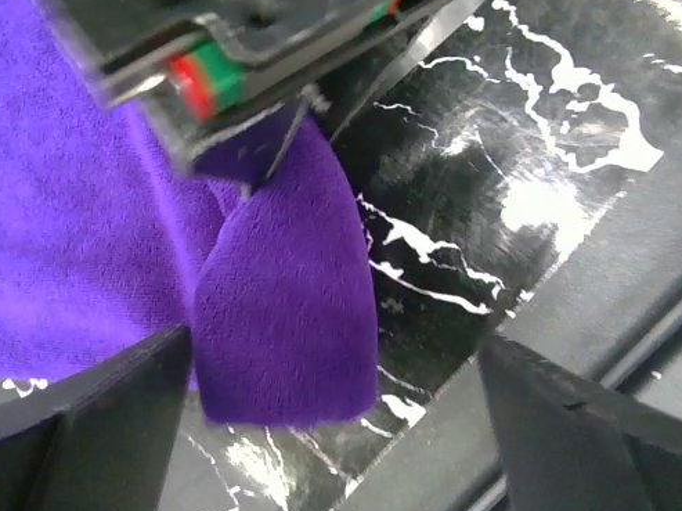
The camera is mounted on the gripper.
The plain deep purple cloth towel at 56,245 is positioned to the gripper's left.
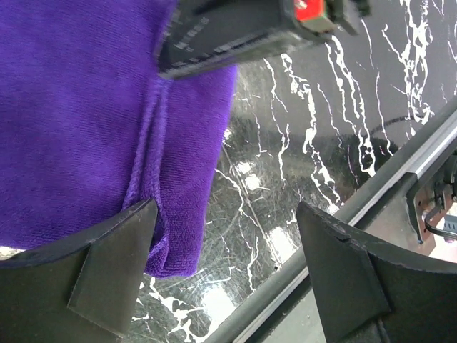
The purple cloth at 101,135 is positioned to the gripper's left.
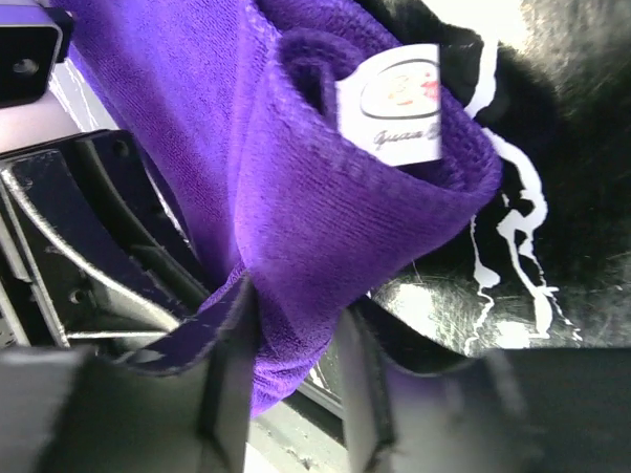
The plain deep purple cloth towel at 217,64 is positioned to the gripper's left.
